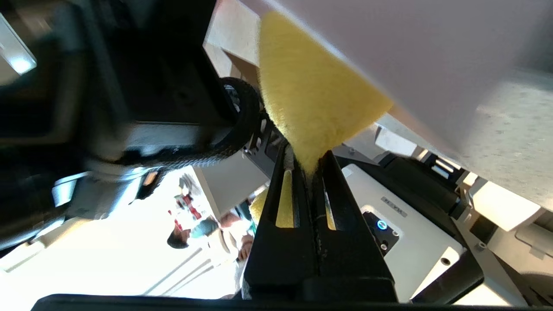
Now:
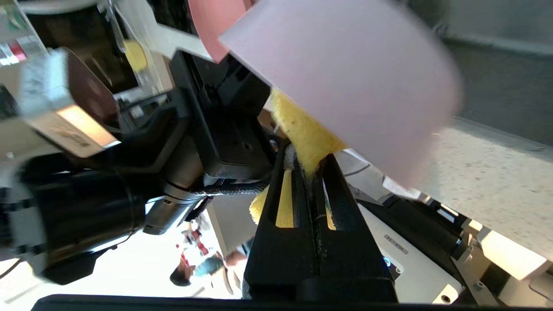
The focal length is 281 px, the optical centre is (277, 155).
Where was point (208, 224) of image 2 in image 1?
[198, 188]
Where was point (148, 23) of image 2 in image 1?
out of view
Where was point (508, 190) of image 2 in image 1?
[537, 144]
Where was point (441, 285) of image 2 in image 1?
[442, 248]
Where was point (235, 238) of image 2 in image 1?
[227, 201]
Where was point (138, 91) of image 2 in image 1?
hidden
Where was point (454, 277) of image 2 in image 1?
[455, 239]
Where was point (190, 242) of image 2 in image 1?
[182, 207]
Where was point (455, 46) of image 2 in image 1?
out of view
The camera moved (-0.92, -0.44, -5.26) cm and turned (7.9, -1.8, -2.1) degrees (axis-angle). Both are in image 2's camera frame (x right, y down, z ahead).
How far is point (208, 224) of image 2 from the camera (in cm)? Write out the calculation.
Same point in image 1: (198, 188)
Lens distortion: small
With the camera's turn undone = (198, 188) rotated by (-7.9, 1.8, 2.1) degrees = (204, 225)
Shift in x = 204 - 208 = -4 px, too small to triangulate
Depth by eye: about 166.2 cm
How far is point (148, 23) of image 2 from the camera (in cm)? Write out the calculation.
Same point in image 1: out of view, so can't triangulate
Depth by eye: about 86.4 cm
